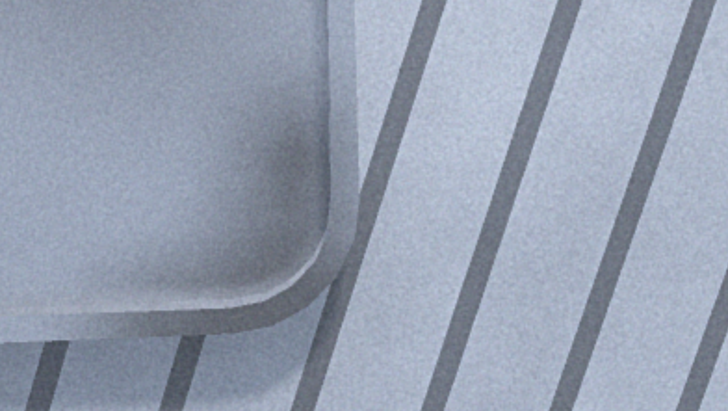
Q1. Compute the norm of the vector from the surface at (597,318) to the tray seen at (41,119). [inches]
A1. Looks like 3.6 in.

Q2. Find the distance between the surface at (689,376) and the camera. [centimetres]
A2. I'd say 13.7 cm.

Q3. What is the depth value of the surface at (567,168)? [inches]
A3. Around 5.2 in.

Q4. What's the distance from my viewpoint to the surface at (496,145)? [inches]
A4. About 5.2 in from the camera.

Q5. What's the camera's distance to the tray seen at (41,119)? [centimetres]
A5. The depth is 12.3 cm.

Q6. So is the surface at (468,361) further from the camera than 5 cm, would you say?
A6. Yes.

